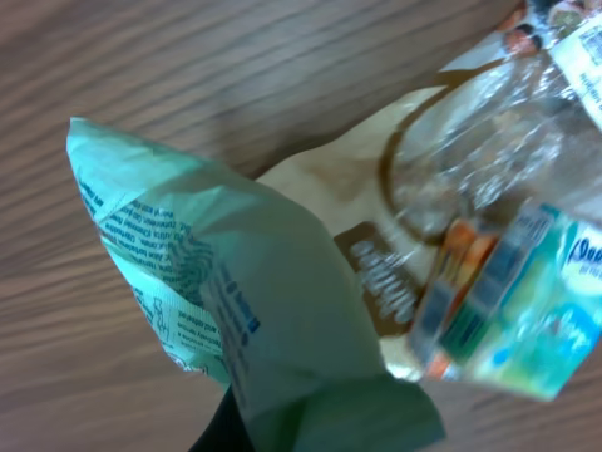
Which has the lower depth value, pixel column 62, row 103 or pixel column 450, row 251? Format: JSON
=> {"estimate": "pixel column 450, row 251"}
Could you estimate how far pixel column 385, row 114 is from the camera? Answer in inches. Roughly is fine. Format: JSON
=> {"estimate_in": 8}
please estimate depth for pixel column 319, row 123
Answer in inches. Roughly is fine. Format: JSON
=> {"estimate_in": 8}
